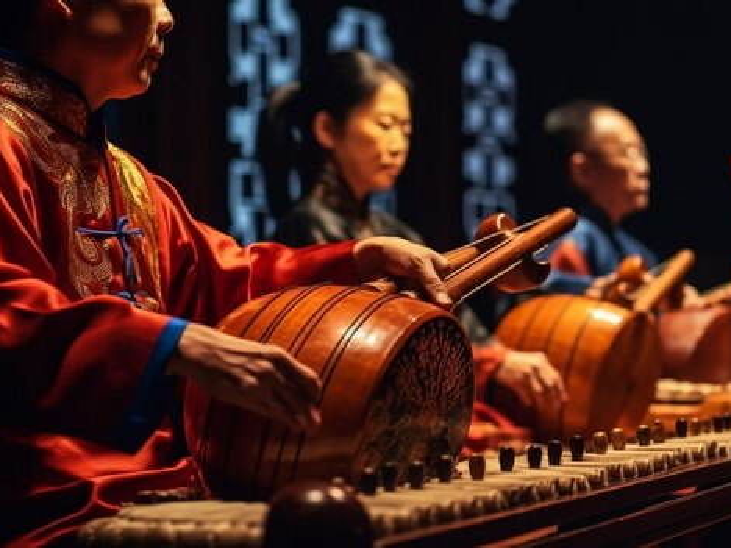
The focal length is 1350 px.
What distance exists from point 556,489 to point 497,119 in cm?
398

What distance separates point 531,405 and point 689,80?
3.28m

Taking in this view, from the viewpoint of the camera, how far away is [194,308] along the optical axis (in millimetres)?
2860

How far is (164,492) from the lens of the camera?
2.15 meters

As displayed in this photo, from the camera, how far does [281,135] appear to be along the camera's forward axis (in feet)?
14.0

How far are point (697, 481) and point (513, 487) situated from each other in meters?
0.77

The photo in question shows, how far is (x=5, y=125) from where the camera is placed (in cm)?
241

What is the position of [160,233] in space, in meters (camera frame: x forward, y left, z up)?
(2.76, 0.42, 0.08)

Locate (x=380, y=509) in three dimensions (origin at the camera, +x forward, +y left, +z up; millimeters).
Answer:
(1920, -21, -334)

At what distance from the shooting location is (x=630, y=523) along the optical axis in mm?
2566

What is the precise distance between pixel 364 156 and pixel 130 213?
1563 mm

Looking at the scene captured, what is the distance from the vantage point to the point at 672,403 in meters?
4.15

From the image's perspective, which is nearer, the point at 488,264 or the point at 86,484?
the point at 86,484

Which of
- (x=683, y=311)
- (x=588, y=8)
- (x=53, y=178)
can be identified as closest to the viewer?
(x=53, y=178)

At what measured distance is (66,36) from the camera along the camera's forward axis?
2519mm

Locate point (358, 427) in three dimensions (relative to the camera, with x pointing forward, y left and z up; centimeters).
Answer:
(212, 1, -24)

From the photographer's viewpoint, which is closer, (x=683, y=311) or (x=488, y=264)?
(x=488, y=264)

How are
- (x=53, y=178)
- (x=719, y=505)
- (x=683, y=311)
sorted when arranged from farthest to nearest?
(x=683, y=311), (x=719, y=505), (x=53, y=178)

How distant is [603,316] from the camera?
373 centimetres

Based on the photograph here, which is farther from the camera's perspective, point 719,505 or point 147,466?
point 719,505

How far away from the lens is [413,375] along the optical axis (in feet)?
7.36

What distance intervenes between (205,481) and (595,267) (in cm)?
295

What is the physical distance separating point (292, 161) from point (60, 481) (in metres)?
2.16
